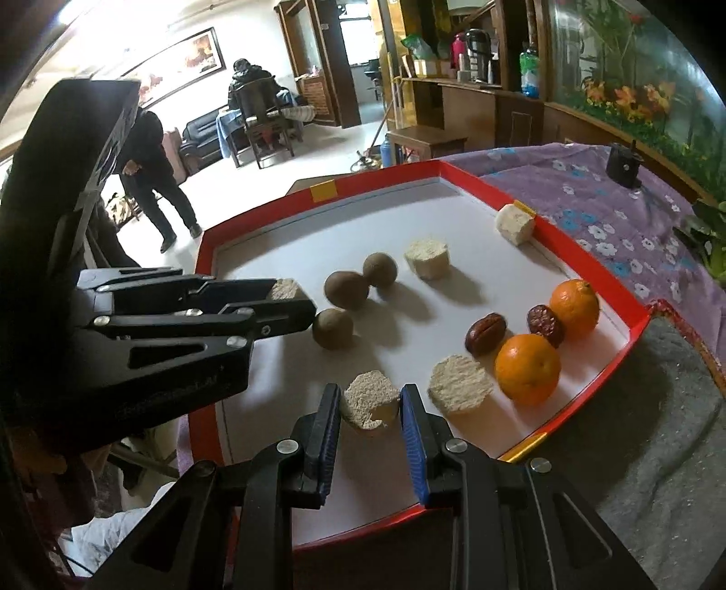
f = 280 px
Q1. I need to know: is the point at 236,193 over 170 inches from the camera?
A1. no

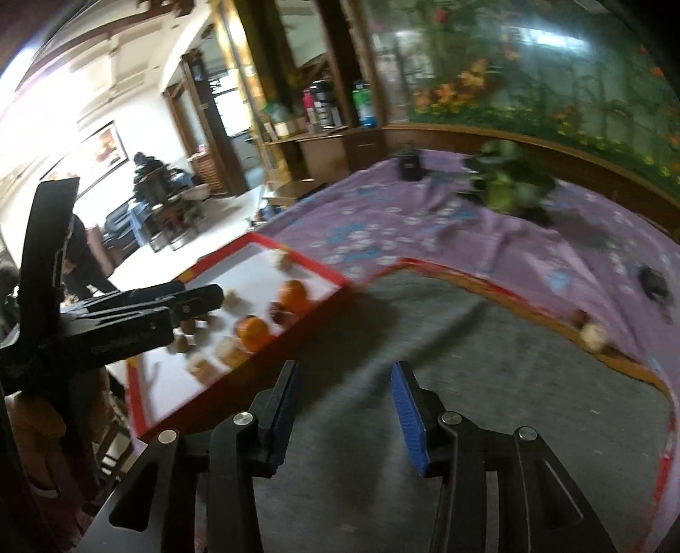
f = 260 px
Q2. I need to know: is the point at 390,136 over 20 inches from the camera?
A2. yes

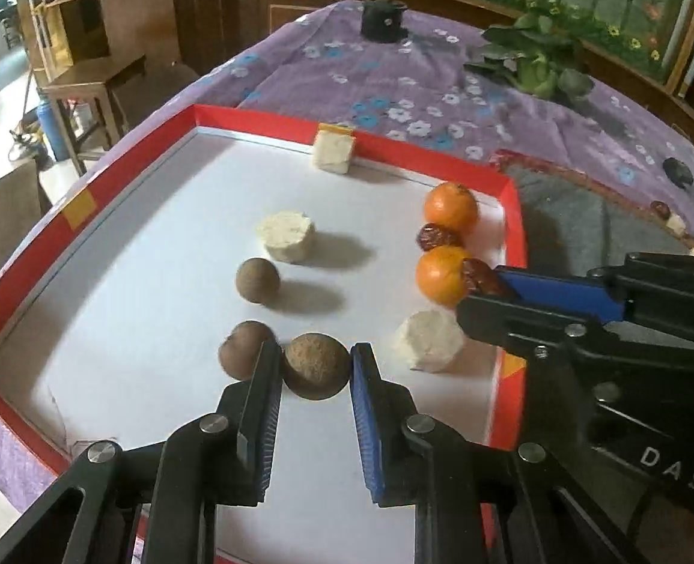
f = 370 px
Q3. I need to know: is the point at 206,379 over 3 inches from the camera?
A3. yes

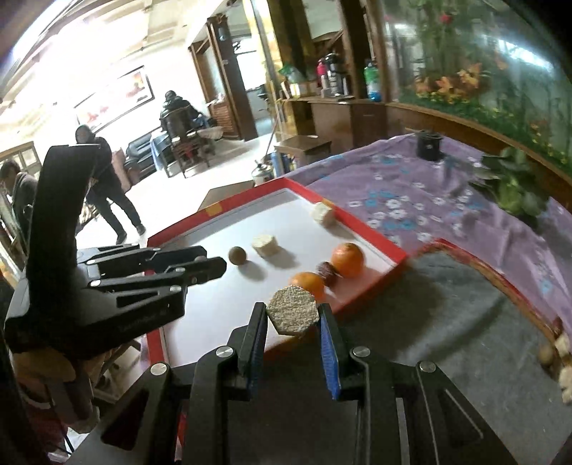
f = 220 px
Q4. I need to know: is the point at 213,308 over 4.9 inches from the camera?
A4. yes

